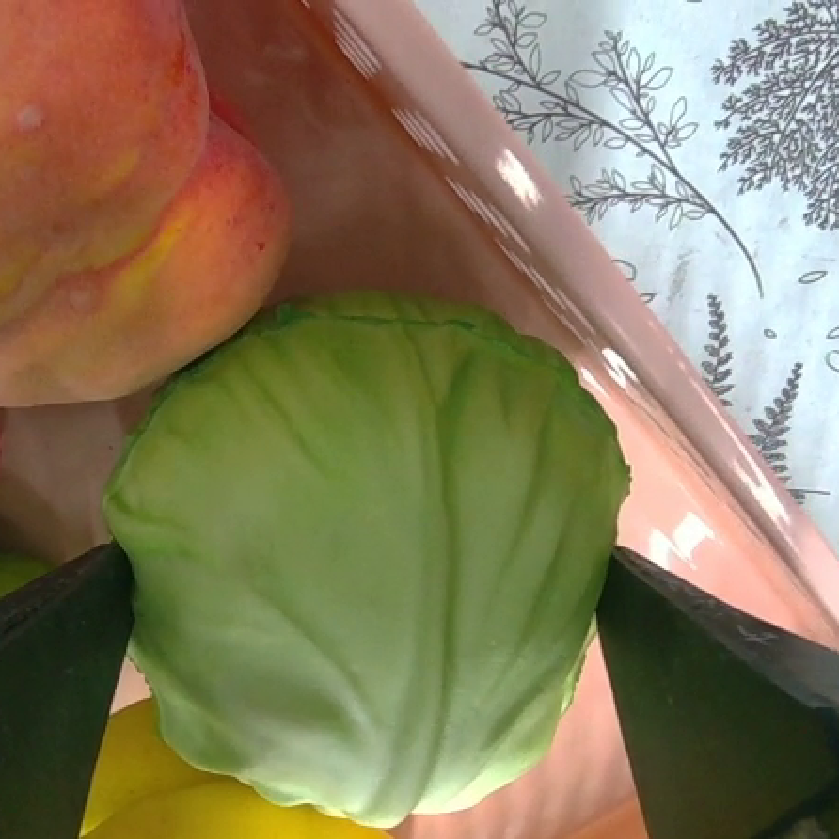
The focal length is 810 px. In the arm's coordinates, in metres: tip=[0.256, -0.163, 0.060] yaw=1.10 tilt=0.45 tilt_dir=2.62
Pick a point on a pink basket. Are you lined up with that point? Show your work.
Pink basket: pixel (433, 215)
Where the gripper would land: (362, 561)
Gap right in the picture ≈ 0.017 m
Gap up in the picture ≈ 0.056 m
Picture right, in the arm's axes = (cos(yaw), sin(yaw)) = (cos(1.10), sin(1.10)) = (0.454, 0.891)
Picture up, in the arm's axes = (-sin(yaw), cos(yaw)) = (-0.891, 0.454)
Move = gap right * picture right + gap up * picture up = 0.017 * (0.454, 0.891) + 0.056 * (-0.891, 0.454) = (-0.042, 0.041) m
Target = tip + move = (0.256, -0.163) + (-0.042, 0.041) = (0.214, -0.122) m
Distance to move = sqrt((-0.042)^2 + 0.041^2) = 0.059 m
Lined up (within 0.02 m)? 0.059 >= 0.02, so no
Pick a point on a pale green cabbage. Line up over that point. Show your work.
Pale green cabbage: pixel (373, 478)
Where the gripper would land: (362, 561)
Gap right in the picture ≈ 0.002 m
Gap up in the picture ≈ 0.027 m
Picture right, in the arm's axes = (cos(yaw), sin(yaw)) = (cos(1.10), sin(1.10)) = (0.454, 0.891)
Picture up, in the arm's axes = (-sin(yaw), cos(yaw)) = (-0.891, 0.454)
Move = gap right * picture right + gap up * picture up = 0.002 * (0.454, 0.891) + 0.027 * (-0.891, 0.454) = (-0.023, 0.014) m
Target = tip + move = (0.256, -0.163) + (-0.023, 0.014) = (0.233, -0.149) m
Distance to move = sqrt((-0.023)^2 + 0.014^2) = 0.027 m
Lined up to begin with (within 0.02 m)? 0.027 >= 0.02, so no
